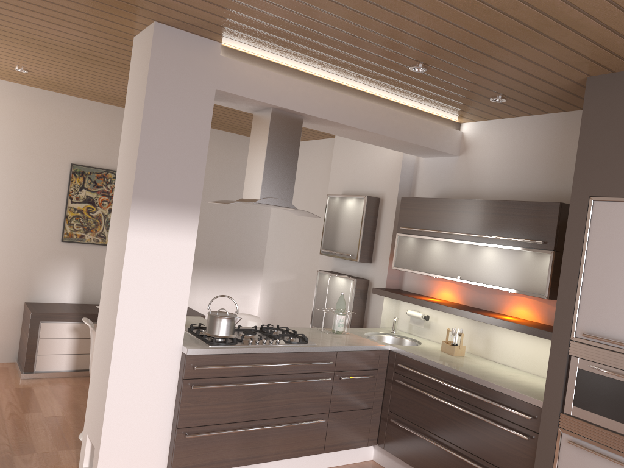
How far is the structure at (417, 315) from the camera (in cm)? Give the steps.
Endpoints: (406, 311), (429, 318)
Physical size ≈ 20.4 cm
Size in the image = √((429 − 406)² + (318 − 311)²) = 24 px
Focal length ≈ 540 px
Distance = focal length × physical size ÷ size in the image = 540 × 20.4 ÷ 24 = 459.0 cm
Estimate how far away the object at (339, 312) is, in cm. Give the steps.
Endpoints: (342, 292), (337, 333)
Physical size ≈ 32.4 cm
Size in the image = √((342 − 337)² + (333 − 292)²) = 41 px
Distance = focal length × physical size ÷ size in the image = 540 × 32.4 ÷ 41 = 426.7 cm
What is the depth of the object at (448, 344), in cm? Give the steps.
Endpoints: (450, 329), (450, 355)
Physical size ≈ 19.0 cm
Size in the image = 355 − 329 = 26 px
Distance = focal length × physical size ÷ size in the image = 540 × 19.0 ÷ 26 = 394.6 cm
